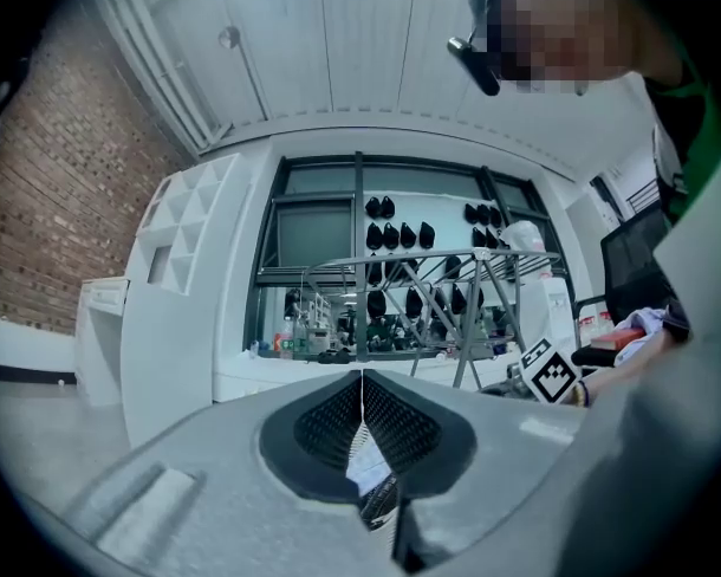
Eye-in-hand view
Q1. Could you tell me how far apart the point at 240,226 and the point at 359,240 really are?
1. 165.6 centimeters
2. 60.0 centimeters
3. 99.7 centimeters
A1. 3

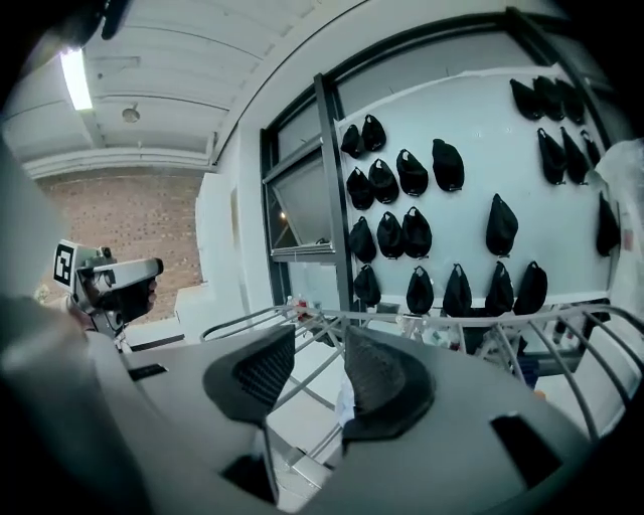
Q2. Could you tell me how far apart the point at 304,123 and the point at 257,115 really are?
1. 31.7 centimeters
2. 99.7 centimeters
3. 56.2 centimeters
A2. 3

